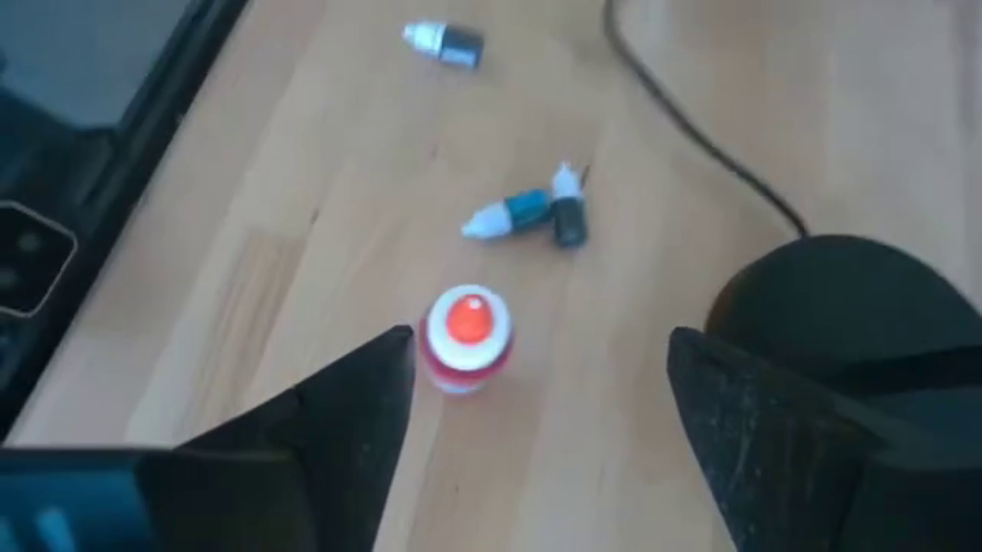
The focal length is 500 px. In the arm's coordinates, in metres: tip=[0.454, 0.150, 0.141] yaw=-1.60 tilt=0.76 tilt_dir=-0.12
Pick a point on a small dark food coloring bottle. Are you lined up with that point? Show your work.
Small dark food coloring bottle: pixel (448, 43)
Spot straight below the gripper: (485, 428)
Offset right in the image: about -0.025 m
Offset up in the image: about 0.219 m
Image right, in the arm's axes = (cos(yaw), sin(yaw)) = (cos(-1.60), sin(-1.60)) = (-0.029, -1.000)
Image up, in the arm's axes = (-sin(yaw), cos(yaw)) = (1.000, -0.029)
Move = offset right * image right + offset up * image up = -0.025 * (-0.029, -1.000) + 0.219 * (1.000, -0.029) = (0.220, 0.019) m
Target = tip + move = (0.454, 0.150) + (0.220, 0.019) = (0.674, 0.169) m
Length of the move = sqrt(0.220^2 + 0.019^2) = 0.221 m
Lined up (within 0.02 m)? 0.221 >= 0.02, so no
